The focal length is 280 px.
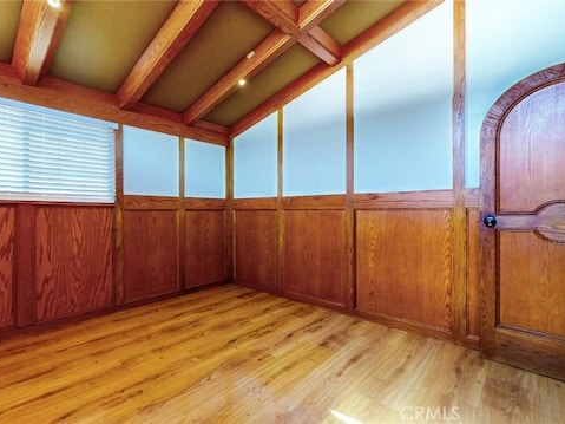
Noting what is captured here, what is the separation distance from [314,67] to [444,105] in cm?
136

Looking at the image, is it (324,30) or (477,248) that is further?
(324,30)

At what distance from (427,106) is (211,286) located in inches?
121

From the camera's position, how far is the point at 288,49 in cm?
263

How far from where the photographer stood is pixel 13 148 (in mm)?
2116

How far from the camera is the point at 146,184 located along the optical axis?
303 cm

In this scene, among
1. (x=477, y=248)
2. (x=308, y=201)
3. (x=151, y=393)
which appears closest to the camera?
(x=151, y=393)

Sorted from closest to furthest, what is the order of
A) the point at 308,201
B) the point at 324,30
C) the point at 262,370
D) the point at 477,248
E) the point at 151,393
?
1. the point at 151,393
2. the point at 262,370
3. the point at 477,248
4. the point at 324,30
5. the point at 308,201

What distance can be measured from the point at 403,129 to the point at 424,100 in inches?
9.9

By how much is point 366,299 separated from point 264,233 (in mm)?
1419

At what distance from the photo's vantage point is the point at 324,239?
304 cm

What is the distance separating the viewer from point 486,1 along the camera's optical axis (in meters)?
2.15

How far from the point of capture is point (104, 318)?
2566 millimetres

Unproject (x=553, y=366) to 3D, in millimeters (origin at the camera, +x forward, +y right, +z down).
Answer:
(1889, 1629, 939)

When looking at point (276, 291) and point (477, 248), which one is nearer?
point (477, 248)

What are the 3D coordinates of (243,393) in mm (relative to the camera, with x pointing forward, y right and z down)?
(1552, -225, 1008)

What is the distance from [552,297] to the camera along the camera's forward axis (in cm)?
193

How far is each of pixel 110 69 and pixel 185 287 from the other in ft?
8.01

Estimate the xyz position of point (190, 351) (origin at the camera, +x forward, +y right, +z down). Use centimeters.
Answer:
(199, -68, 101)

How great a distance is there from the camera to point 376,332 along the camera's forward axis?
2459 mm

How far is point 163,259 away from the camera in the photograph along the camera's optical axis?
125 inches

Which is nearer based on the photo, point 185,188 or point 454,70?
point 454,70

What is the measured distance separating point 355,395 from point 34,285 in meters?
2.61
